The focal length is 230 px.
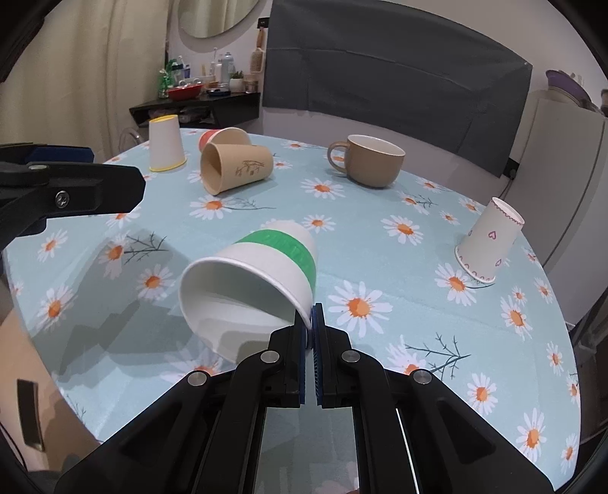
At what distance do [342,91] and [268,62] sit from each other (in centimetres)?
37.8

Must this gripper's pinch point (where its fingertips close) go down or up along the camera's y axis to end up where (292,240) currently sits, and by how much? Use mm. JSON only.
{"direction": "up", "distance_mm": 44}

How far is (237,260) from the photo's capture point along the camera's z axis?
101 mm

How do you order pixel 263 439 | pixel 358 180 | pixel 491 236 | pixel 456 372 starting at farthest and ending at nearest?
pixel 358 180
pixel 491 236
pixel 456 372
pixel 263 439

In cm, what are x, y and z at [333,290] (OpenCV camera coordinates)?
(2.5, 3.2, 19.8)

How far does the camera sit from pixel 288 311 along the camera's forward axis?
161 millimetres

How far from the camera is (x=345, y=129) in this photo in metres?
0.898

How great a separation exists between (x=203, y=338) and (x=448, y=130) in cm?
104.1

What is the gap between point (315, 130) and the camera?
948mm

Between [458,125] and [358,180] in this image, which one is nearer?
[358,180]

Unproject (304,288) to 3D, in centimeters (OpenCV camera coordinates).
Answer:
(0.1, 1.8, 11.7)

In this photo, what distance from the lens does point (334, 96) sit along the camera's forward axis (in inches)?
32.17

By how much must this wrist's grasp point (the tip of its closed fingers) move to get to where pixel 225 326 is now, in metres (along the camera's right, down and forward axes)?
(-0.052, 0.012, 0.013)

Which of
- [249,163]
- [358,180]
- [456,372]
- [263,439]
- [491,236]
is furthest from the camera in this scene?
[358,180]

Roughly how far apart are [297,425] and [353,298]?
0.373 ft

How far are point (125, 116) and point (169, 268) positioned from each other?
4.088 ft

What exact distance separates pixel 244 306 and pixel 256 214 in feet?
0.450

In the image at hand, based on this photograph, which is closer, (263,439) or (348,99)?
(263,439)

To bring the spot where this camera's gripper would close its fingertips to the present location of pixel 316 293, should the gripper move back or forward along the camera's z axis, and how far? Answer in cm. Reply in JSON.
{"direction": "forward", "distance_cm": 6.3}

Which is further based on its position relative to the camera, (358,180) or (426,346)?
(358,180)

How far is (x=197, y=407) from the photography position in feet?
0.169

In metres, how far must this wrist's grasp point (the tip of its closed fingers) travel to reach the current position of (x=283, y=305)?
0.038

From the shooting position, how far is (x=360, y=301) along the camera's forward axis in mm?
192

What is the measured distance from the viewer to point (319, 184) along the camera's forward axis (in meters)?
0.343

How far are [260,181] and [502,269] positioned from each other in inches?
15.40

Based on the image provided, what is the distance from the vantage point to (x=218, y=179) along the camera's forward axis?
0.307m

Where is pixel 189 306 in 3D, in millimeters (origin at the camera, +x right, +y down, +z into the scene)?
(-66, 31, 122)
